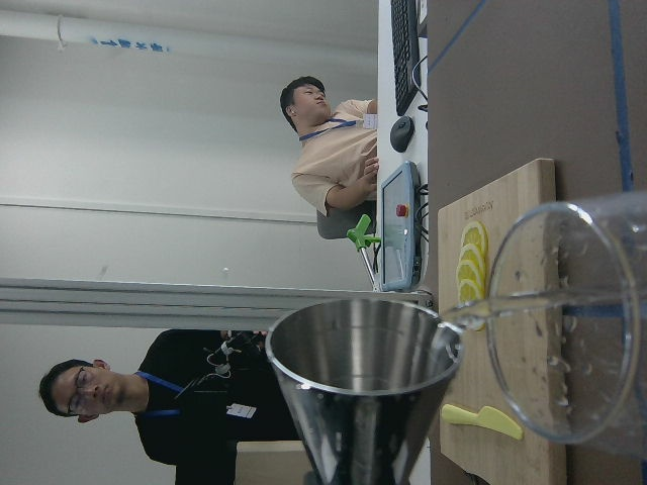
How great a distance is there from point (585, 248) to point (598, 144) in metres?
0.295

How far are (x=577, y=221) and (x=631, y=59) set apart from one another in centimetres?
30.4

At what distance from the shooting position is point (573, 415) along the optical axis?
5.12 inches

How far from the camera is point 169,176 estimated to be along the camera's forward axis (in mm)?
2536

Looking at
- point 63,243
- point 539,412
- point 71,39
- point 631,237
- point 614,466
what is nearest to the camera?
point 631,237

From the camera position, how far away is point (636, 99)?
34.8cm

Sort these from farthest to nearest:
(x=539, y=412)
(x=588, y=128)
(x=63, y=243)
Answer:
(x=63, y=243), (x=588, y=128), (x=539, y=412)

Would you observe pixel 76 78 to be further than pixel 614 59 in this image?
Yes

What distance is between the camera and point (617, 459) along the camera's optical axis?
349 millimetres

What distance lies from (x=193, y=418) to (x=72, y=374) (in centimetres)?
50.7

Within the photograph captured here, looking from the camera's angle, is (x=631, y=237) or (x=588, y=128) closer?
(x=631, y=237)

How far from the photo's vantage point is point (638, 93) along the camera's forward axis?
34.6 centimetres

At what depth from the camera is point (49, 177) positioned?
2431 millimetres

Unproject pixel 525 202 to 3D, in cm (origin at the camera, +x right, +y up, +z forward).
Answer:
(19.4, 4.1, 45.4)

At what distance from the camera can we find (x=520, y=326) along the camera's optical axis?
0.151 meters

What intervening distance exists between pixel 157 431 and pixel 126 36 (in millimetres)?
1796

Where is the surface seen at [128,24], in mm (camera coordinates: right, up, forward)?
(-940, 1064, 2261)

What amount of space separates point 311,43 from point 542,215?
252.1 centimetres

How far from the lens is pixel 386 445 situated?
17.4cm

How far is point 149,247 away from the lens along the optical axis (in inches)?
97.44

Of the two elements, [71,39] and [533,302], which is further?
[71,39]

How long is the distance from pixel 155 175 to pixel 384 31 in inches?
60.82

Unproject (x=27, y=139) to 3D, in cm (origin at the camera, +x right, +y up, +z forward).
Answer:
(-153.7, 54.7, 243.3)
